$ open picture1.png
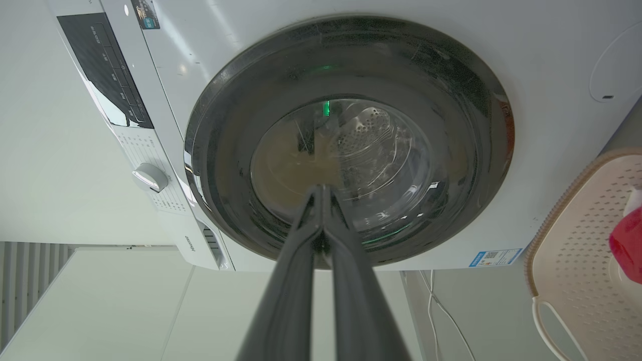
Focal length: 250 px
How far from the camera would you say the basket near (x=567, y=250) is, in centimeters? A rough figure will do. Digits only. 41
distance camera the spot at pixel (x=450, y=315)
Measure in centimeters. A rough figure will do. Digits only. 98
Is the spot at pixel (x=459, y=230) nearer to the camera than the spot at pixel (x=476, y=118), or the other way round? spot at pixel (x=476, y=118)
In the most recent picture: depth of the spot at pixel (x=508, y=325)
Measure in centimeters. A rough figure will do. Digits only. 66
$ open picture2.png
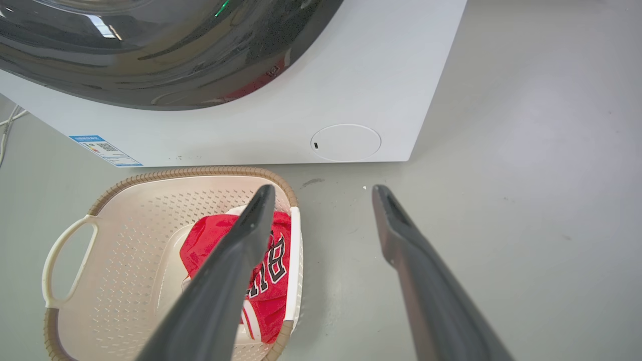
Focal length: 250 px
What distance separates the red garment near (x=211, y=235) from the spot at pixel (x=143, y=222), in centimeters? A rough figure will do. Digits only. 14
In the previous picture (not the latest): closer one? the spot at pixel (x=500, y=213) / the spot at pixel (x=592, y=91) spot at pixel (x=592, y=91)
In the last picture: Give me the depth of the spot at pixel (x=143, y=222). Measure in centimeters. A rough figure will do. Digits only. 40
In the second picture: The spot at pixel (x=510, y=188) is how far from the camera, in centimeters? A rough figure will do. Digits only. 43
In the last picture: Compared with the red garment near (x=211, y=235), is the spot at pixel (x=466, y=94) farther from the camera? yep
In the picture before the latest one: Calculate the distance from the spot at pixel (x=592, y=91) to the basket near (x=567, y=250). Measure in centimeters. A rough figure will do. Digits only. 26
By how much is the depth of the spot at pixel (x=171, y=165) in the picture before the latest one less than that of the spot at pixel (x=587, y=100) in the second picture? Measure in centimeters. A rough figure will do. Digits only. 8
